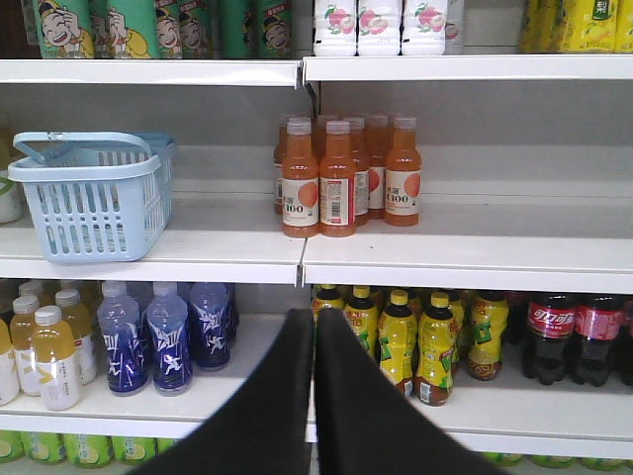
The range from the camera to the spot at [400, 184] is 885 millimetres.
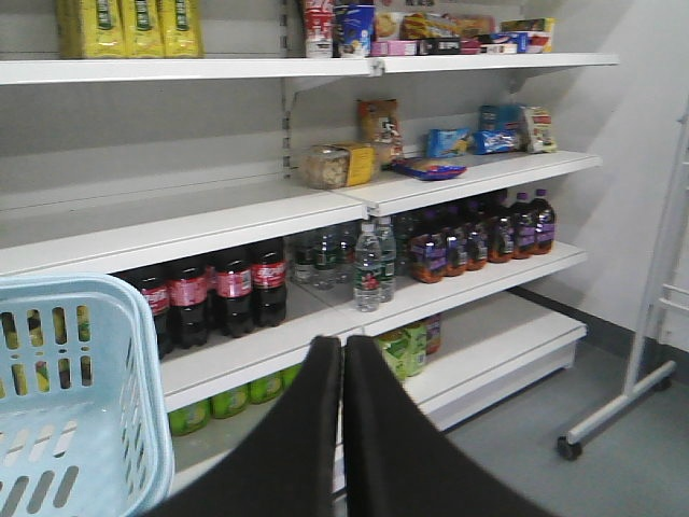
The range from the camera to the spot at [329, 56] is 1027 millimetres.
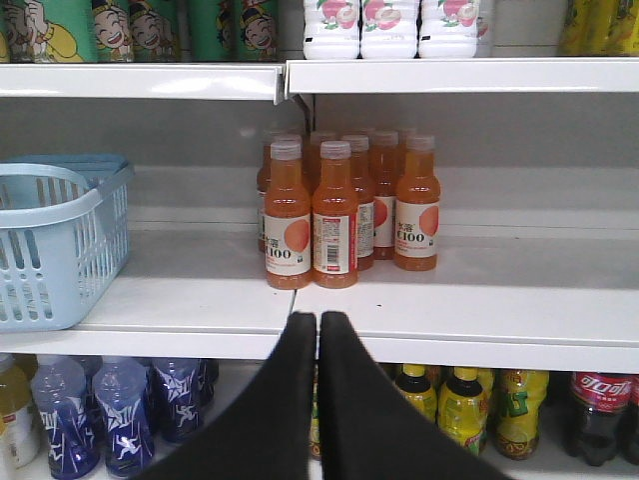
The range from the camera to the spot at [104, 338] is 581 millimetres.
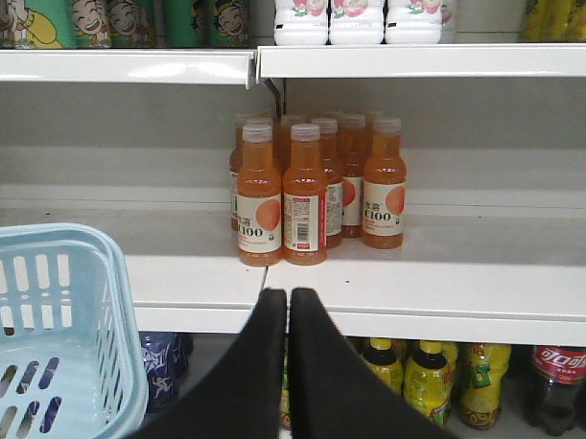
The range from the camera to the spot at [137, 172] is 888 millimetres.
